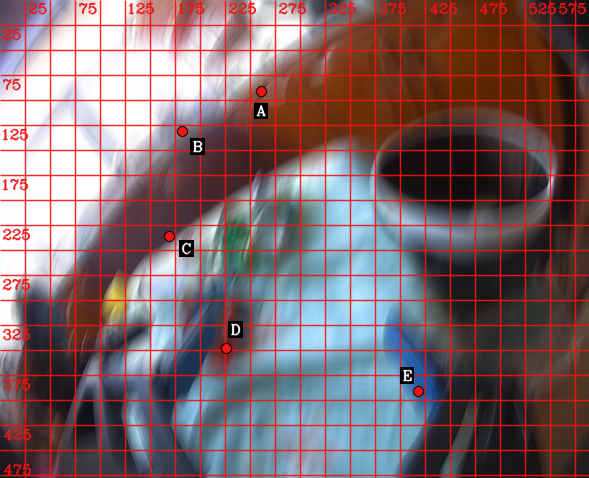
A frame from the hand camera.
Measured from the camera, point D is 19 centimetres away.
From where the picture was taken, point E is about 7 centimetres away.
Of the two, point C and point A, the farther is point C.
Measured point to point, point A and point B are 114 centimetres apart.
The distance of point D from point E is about 17 centimetres.
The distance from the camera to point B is 163 centimetres.
